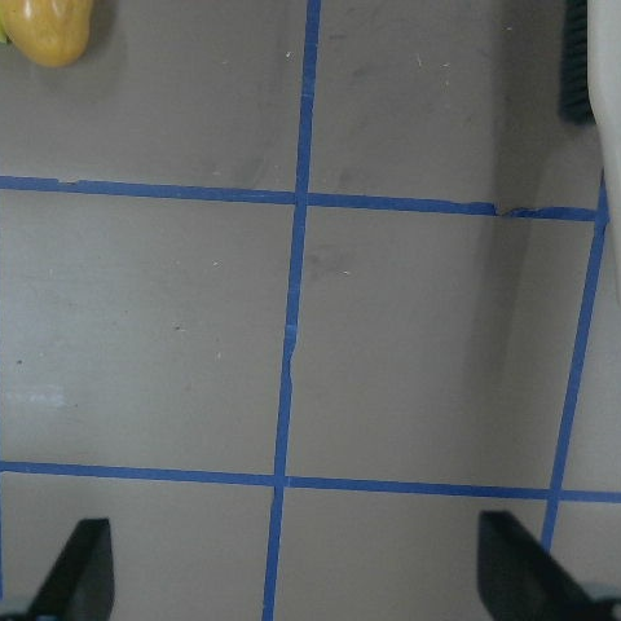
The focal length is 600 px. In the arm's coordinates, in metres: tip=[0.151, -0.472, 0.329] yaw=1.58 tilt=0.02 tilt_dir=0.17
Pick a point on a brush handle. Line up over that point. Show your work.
Brush handle: pixel (619, 22)
Where the gripper would land: (262, 332)
Gap right in the picture ≈ 0.235 m
Gap up in the picture ≈ 0.211 m
Picture right, in the arm's axes = (cos(yaw), sin(yaw)) = (cos(1.58), sin(1.58)) = (-0.009, 1.000)
Picture up, in the arm's axes = (-sin(yaw), cos(yaw)) = (-1.000, -0.009)
Move = gap right × picture right + gap up × picture up = 0.235 × (-0.009, 1.000) + 0.211 × (-1.000, -0.009) = (-0.213, 0.233) m
New position = tip + move = (0.151, -0.472) + (-0.213, 0.233) = (-0.062, -0.239) m
Distance to move = √((-0.213)² + 0.233²) = 0.316 m
Lined up before the move (within 0.02 m)? 0.316 ≥ 0.02, so no
